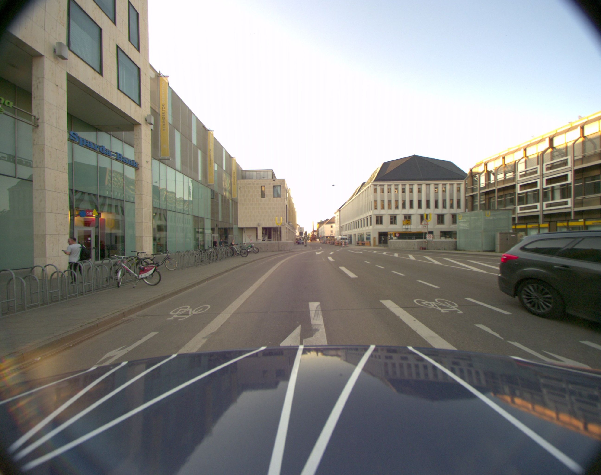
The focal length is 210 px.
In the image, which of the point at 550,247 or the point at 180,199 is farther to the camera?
the point at 180,199

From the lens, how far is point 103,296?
6.41 meters

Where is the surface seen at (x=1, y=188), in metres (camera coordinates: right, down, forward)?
(-13.73, -2.34, 9.64)

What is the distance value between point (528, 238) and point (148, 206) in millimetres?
39707

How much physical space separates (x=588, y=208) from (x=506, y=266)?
2730 cm

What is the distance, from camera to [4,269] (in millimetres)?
9694

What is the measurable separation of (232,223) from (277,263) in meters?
32.5

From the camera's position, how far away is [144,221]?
13.8 metres

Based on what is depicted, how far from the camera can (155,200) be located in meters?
19.6

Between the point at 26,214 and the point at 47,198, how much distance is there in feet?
12.6

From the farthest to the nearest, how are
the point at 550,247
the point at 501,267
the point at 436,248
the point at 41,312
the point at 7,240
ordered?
1. the point at 436,248
2. the point at 7,240
3. the point at 41,312
4. the point at 501,267
5. the point at 550,247

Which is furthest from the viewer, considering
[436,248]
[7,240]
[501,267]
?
[436,248]

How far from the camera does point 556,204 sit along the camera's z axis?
2276 centimetres

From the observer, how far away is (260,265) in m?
13.3

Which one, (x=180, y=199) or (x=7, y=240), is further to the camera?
(x=180, y=199)

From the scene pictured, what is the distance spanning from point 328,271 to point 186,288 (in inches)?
240

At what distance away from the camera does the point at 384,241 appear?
128ft

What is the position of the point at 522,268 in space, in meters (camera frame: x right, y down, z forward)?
(4.01, 0.52, 3.84)

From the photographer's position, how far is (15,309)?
544cm

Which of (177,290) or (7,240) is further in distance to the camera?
(7,240)

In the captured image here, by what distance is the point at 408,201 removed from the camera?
142ft

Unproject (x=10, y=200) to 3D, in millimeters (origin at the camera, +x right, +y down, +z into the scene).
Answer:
(-13689, -1847, 9909)

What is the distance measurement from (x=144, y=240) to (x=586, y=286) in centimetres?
1793
